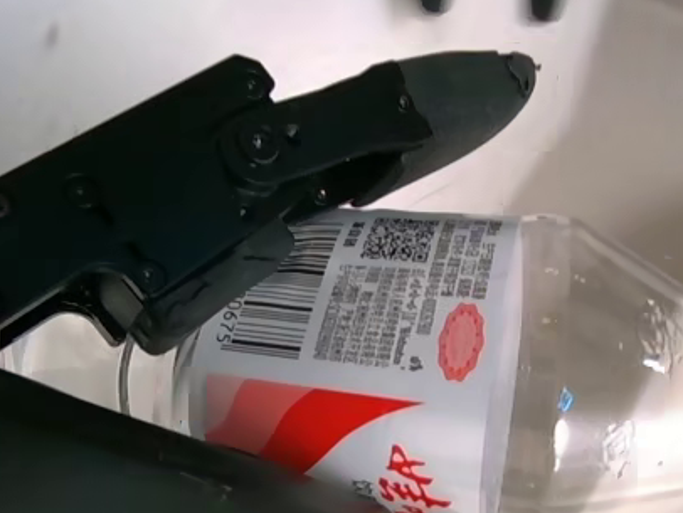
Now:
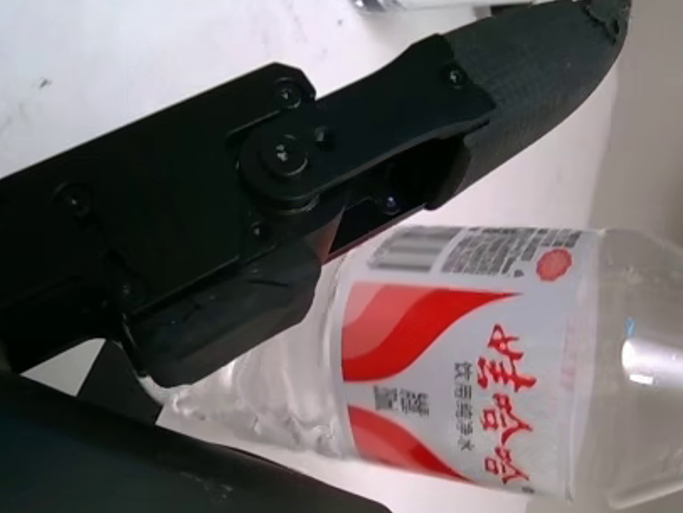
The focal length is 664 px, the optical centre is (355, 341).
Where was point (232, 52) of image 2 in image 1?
out of view
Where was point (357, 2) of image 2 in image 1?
out of view
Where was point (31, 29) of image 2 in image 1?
out of view
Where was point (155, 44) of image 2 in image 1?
out of view
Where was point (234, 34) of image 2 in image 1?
out of view
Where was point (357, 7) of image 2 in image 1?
out of view
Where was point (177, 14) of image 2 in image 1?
out of view
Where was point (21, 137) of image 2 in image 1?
out of view
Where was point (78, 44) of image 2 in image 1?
out of view
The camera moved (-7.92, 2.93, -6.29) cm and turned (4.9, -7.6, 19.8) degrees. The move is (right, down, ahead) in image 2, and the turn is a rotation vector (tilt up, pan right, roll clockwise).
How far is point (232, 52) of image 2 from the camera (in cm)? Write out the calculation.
In image 1: out of view, so can't triangulate
Depth ≈ 20.2 cm
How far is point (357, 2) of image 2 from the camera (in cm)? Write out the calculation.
In image 1: out of view, so can't triangulate
Depth ≈ 26.3 cm
